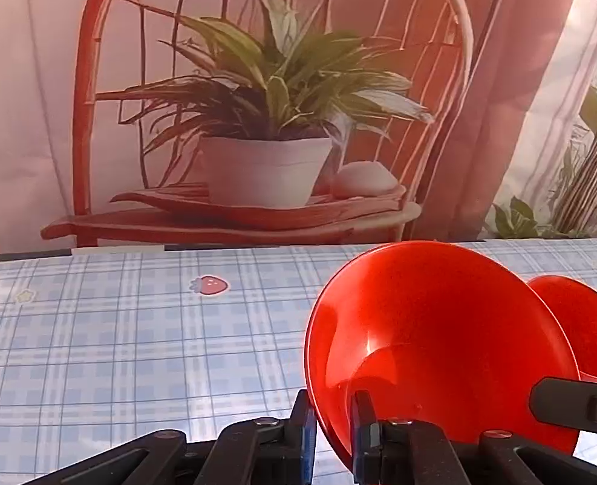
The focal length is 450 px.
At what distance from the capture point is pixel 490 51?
1.482ft

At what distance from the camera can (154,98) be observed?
16.02 inches

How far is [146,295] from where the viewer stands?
0.354 metres

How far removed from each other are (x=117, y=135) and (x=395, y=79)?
293 millimetres

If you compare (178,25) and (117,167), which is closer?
(178,25)

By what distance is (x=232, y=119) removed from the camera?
0.441m

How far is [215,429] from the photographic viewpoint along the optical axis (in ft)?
0.874

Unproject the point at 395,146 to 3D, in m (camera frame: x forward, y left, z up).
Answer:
(0.516, -0.112, 0.114)

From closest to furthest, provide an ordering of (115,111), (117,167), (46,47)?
(46,47)
(115,111)
(117,167)

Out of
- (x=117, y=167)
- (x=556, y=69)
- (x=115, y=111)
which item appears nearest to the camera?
(x=115, y=111)

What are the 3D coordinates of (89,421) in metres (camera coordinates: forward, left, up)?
(0.255, 0.138, -0.112)

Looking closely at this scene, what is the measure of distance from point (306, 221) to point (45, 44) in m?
0.350

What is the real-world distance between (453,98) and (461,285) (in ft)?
1.199

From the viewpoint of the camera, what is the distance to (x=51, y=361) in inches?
11.30

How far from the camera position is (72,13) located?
332 millimetres

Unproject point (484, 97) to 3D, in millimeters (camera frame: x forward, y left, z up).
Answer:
(494, -219, 180)

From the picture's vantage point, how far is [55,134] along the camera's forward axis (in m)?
0.402

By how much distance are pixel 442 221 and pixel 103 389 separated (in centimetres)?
49.7

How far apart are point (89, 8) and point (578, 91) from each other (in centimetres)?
58.7

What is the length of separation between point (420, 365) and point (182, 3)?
355 millimetres

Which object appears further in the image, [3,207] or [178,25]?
[3,207]

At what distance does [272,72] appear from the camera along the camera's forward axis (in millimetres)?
422

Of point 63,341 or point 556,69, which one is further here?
point 556,69
